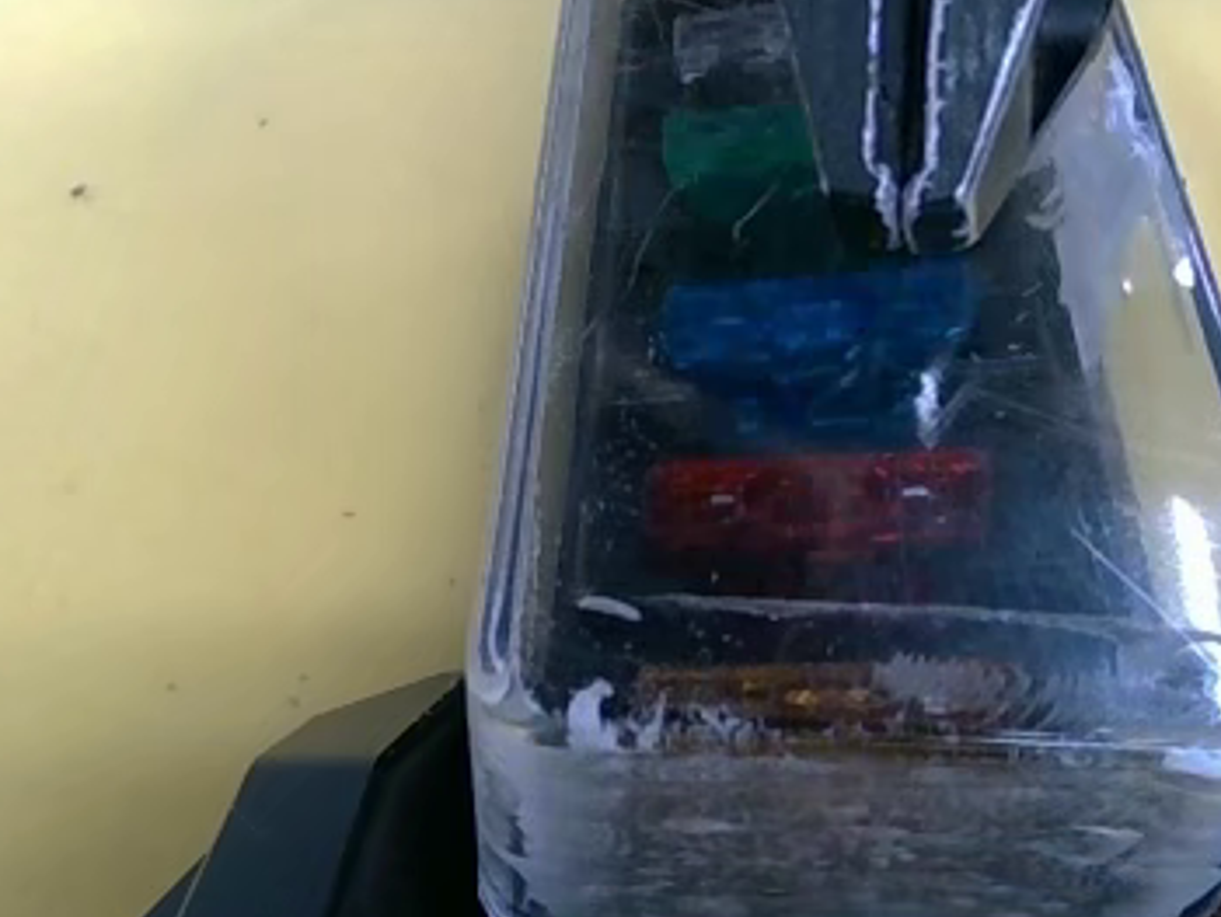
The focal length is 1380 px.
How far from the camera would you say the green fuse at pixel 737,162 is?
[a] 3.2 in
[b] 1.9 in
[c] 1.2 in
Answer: [a] 3.2 in
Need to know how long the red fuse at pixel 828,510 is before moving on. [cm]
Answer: 1.7 cm.
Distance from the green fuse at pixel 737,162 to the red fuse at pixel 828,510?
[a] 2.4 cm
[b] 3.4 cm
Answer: [a] 2.4 cm
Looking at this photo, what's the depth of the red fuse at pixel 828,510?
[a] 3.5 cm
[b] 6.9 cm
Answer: [b] 6.9 cm
